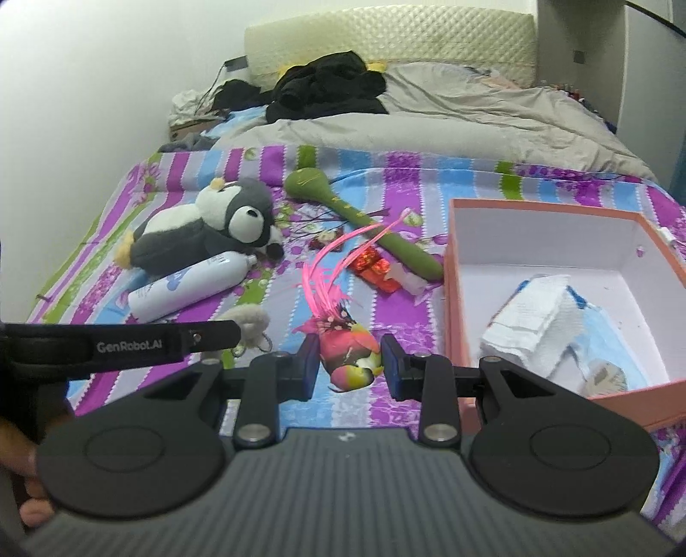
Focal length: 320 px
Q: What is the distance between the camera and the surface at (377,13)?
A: It's 146.2cm away.
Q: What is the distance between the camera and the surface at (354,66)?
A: It's 104.6cm away.
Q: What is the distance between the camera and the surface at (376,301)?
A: It's 45.6cm away.
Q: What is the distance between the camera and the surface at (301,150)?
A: It's 74.9cm away.
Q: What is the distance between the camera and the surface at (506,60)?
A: It's 148.2cm away.
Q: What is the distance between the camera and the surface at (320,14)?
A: It's 149.0cm away.
